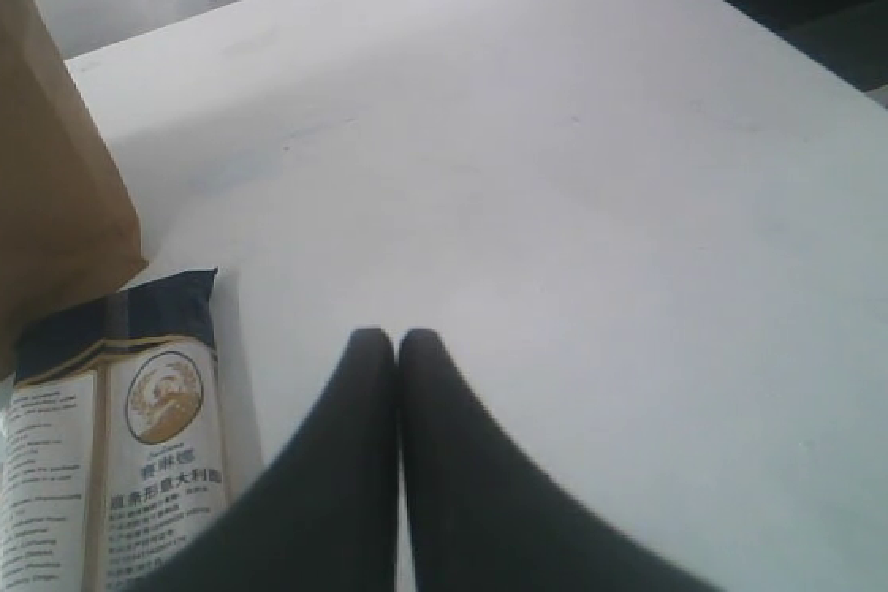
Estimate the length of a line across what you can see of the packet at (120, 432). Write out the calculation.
Real size ~ 8.2 cm
Opposite edges: (9, 435), (221, 430)
Apparent size = sqrt((221 - 9)**2 + (435 - 430)**2) = 212 px
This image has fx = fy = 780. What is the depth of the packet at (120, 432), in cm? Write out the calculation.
Depth = focal length * real size / apparent size = 780 * 8.2 / 212 = 30.2 cm
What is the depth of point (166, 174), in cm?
48.6
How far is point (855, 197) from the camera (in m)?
0.335
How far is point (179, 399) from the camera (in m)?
0.308
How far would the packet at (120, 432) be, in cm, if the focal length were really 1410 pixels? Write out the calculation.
Depth = focal length * real size / apparent size = 1410 * 8.2 / 212 = 54.5 cm
